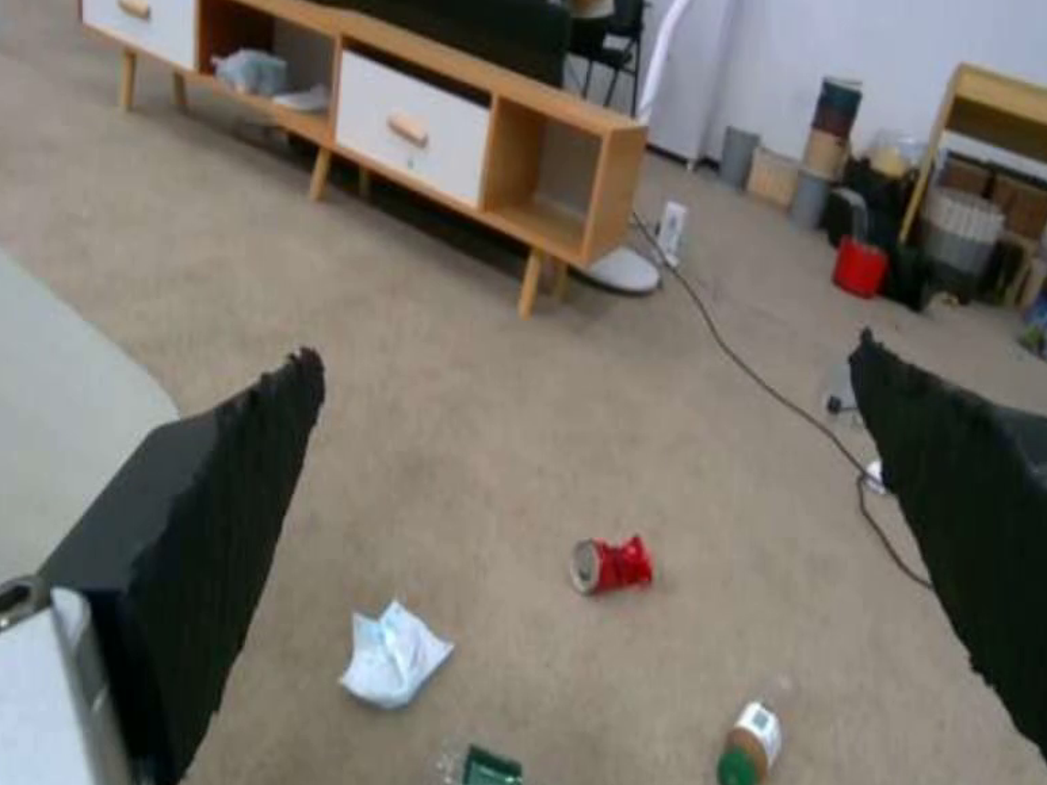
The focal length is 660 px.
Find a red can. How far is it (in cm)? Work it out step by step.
Position in the image: (610, 563)
Edge pixels: (572, 569), (653, 560)
Size in the image = sqrt((653 - 572)^2 + (569 - 560)^2) = 81 px
Real size: about 11.9 cm
Depth = focal length * real size / size in the image = 660 * 11.9 / 81 = 97.0 cm
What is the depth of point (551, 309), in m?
1.743
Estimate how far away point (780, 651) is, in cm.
94.6
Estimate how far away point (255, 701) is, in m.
0.680
